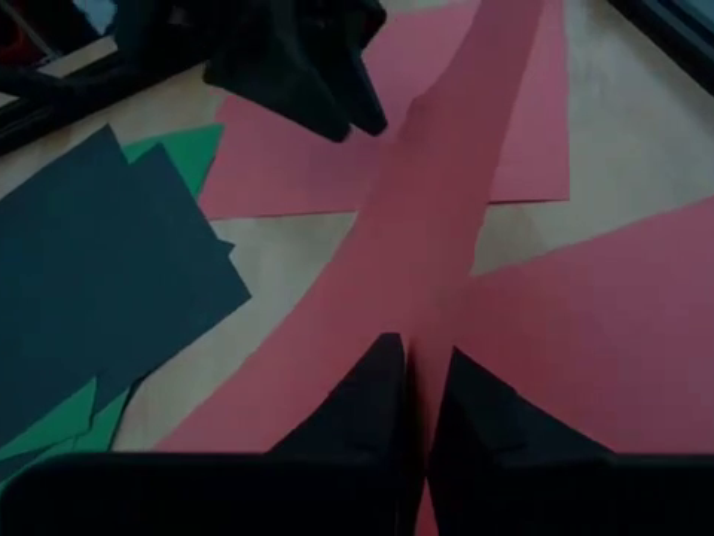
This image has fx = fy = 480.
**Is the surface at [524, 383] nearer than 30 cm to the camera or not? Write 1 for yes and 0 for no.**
1

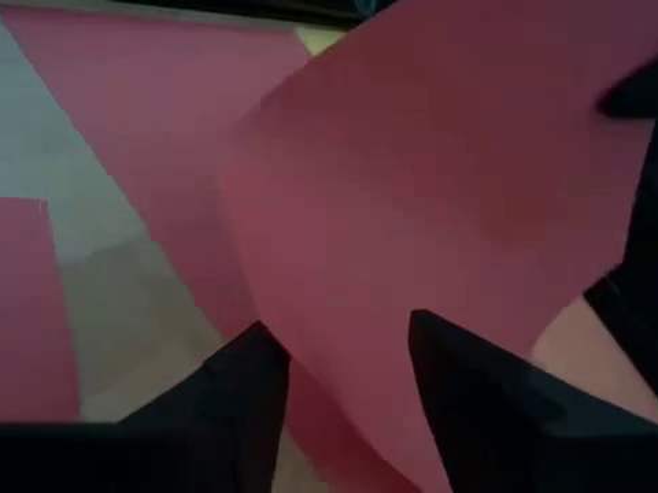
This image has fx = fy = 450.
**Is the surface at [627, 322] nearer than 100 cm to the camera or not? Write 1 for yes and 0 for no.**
1

